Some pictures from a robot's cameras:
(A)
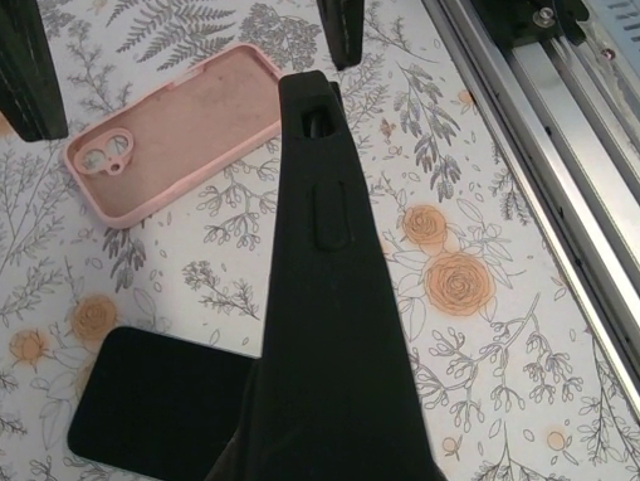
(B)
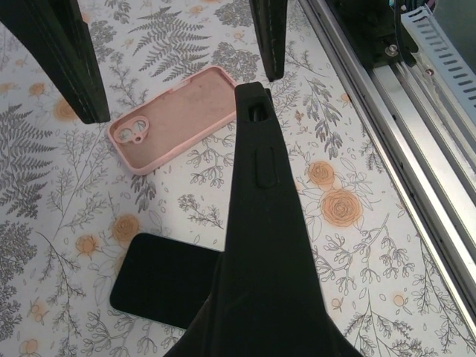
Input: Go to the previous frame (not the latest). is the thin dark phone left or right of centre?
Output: left
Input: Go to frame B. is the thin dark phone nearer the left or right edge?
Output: left
